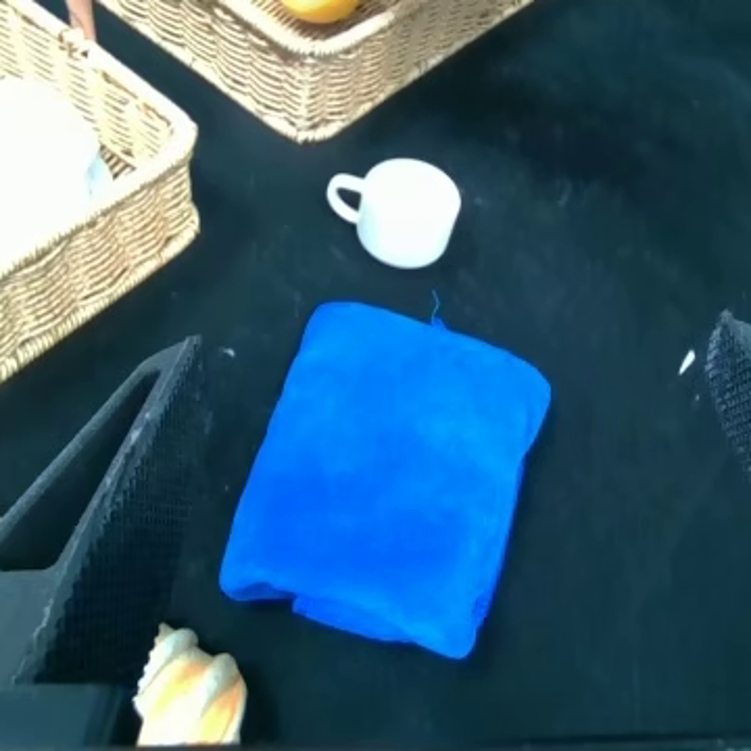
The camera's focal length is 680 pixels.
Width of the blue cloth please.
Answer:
Maybe 0.114 metres.
